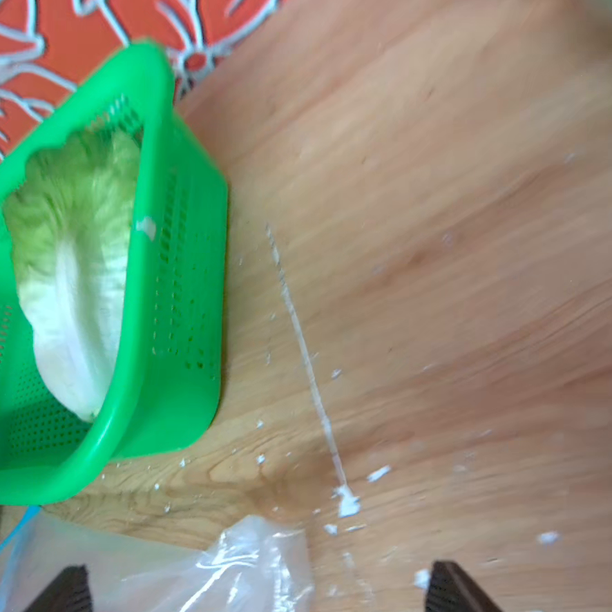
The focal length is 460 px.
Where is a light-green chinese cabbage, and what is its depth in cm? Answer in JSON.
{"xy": [71, 207], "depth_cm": 30.7}
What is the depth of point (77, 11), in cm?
40.9
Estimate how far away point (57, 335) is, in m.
0.290
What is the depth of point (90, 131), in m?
0.348
